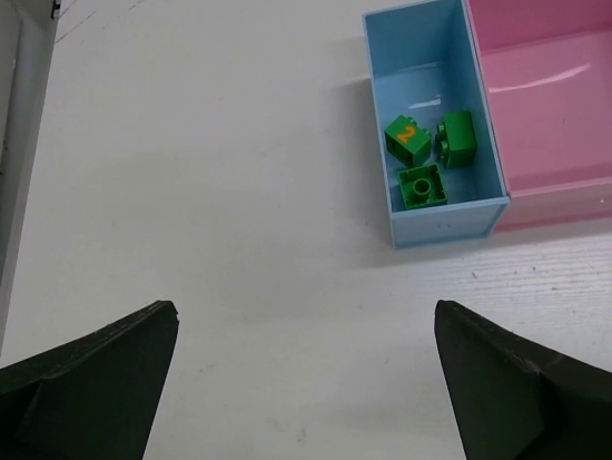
Operator: If a conveyor moved the green brick at pixel (408, 142) sideways until it reached the gripper, would it carry the green brick at pixel (408, 142) right or left in the camera image?
Robot: Left.
Operator: Measuring the green brick at pixel (408, 142)'s sideways offset from the gripper along the camera's right-to-left axis, is it positive or negative?
Robot: Negative.
Operator: Sliding the camera sideways to centre the pink bin at pixel (576, 60), which way should it move, left or right?
Robot: Right.
Operator: Is the horizontal gap from the pink bin at pixel (576, 60) to the left edge bigger than half the image width?
Robot: Yes.
